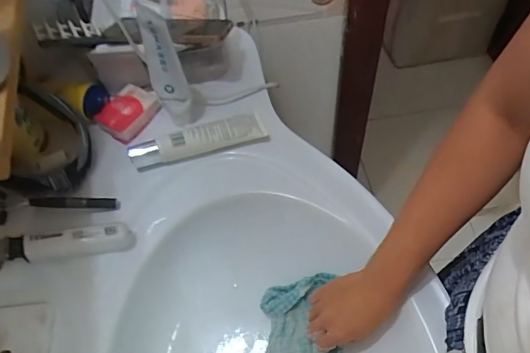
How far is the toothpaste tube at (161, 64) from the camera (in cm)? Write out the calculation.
Edges: (139, 3), (184, 125)
True size: about 16.7 cm
Apparent size = sqrt((184 - 139)^2 + (125 - 3)^2) = 130 px
Focal length: about 460 px
Depth = focal length * true size / apparent size = 460 * 16.7 / 130 = 59.1 cm
